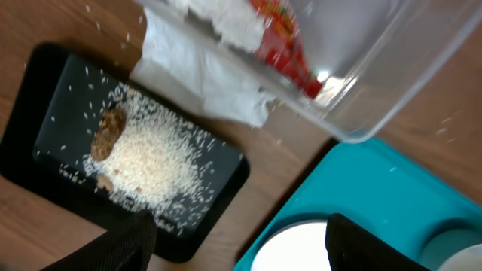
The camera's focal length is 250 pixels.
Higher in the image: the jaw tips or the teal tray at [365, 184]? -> The teal tray at [365, 184].
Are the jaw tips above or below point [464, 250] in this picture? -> Above.
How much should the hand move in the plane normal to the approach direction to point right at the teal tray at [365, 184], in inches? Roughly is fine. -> 7in right; 5in down.
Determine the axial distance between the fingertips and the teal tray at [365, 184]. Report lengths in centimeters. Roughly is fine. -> 20cm.
